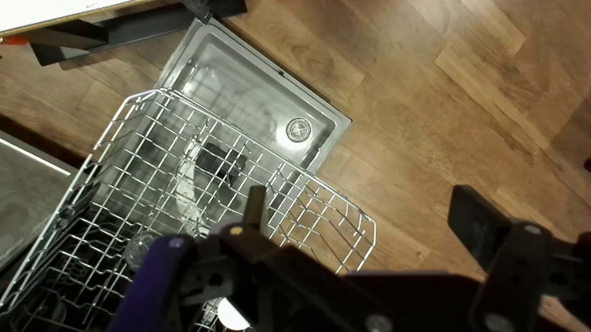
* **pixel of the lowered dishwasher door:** (258, 101)
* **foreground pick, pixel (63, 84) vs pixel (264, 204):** pixel (264, 204)
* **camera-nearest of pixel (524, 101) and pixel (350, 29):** pixel (350, 29)
